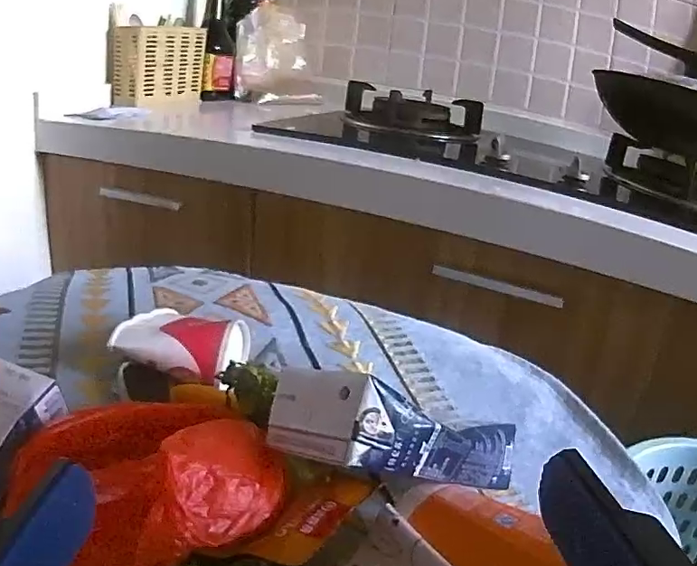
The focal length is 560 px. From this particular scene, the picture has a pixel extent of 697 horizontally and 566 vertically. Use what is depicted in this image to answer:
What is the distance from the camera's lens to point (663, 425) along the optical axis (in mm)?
548

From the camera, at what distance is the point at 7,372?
27.9cm

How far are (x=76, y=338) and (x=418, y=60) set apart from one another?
0.915 meters

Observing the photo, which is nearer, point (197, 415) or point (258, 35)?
point (197, 415)

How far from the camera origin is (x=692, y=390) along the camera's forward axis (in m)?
0.522

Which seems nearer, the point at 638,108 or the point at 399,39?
the point at 638,108

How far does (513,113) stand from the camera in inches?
40.39

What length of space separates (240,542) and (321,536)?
0.111ft

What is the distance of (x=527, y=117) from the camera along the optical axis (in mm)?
1019

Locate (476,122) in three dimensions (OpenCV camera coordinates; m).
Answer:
(0.198, -0.247, 0.814)

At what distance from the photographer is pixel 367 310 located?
0.485 m

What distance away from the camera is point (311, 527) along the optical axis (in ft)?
0.662

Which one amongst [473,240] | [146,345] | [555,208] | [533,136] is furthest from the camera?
[533,136]

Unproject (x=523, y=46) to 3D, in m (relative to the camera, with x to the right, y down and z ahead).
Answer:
(0.346, -0.463, 0.980)

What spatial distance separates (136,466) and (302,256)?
0.472 meters

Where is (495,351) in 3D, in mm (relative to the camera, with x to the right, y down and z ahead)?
(126, 57, 462)

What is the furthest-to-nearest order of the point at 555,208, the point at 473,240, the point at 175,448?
the point at 473,240 > the point at 555,208 > the point at 175,448

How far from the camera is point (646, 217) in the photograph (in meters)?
0.552

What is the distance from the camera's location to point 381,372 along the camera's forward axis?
410 mm

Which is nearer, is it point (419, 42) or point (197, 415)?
point (197, 415)

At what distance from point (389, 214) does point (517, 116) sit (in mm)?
585

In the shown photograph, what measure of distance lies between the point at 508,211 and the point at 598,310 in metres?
0.141

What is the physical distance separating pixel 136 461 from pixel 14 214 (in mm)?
710
